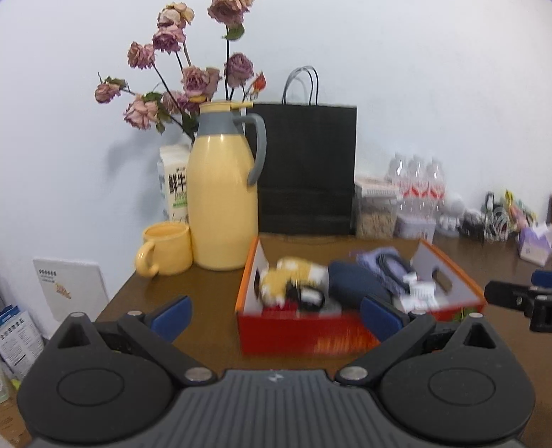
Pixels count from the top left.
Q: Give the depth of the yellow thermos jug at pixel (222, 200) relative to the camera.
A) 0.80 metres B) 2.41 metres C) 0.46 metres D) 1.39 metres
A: C
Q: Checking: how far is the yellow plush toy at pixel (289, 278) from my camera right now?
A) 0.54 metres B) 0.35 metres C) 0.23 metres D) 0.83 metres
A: B
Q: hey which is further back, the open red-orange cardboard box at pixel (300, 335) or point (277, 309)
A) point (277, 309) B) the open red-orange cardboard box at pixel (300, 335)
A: A
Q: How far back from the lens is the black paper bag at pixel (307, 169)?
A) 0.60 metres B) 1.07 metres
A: A
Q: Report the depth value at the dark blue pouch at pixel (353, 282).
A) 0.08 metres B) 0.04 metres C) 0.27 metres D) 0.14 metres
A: C
